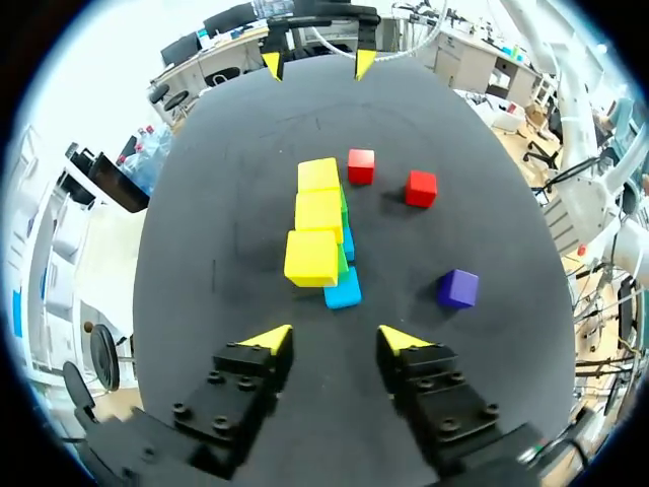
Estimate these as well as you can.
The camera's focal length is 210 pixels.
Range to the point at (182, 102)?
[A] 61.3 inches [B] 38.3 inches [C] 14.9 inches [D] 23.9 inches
[A] 61.3 inches
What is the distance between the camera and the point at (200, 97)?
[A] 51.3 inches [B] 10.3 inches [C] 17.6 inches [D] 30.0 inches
[C] 17.6 inches
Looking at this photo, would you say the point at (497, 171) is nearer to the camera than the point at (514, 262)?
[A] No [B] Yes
[A] No
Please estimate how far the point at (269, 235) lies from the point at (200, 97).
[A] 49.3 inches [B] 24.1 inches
[B] 24.1 inches
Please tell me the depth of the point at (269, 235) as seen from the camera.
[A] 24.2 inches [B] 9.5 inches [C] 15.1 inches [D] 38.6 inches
[B] 9.5 inches
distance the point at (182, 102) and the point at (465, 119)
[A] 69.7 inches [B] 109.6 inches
[B] 109.6 inches
